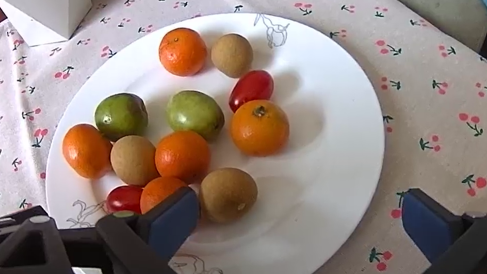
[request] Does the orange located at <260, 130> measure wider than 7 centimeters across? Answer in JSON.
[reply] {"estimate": false}
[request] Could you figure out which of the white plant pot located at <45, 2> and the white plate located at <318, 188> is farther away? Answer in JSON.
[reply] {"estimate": "white plant pot"}
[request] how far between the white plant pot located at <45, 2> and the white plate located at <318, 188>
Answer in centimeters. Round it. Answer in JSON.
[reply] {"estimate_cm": 28}
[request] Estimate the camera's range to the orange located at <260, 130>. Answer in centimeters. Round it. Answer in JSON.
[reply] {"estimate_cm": 19}
